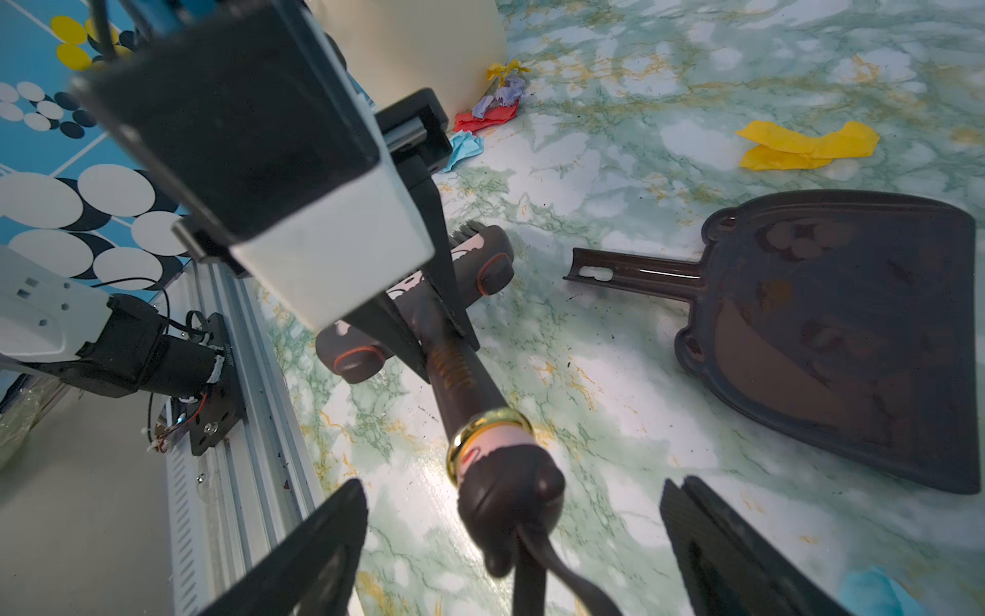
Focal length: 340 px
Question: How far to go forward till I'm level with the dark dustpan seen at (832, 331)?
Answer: 0.123 meters

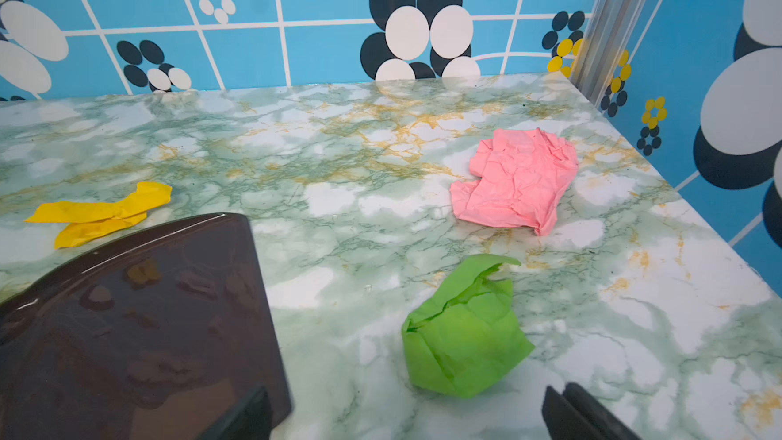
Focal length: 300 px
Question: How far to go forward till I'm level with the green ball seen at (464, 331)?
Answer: 0.060 meters

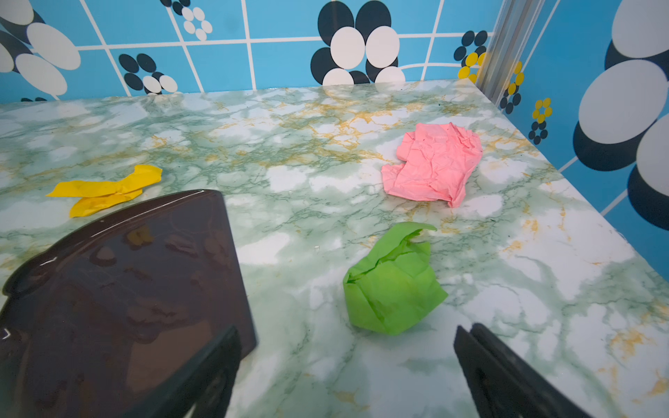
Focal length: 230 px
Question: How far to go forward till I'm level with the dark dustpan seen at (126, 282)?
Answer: 0.076 meters

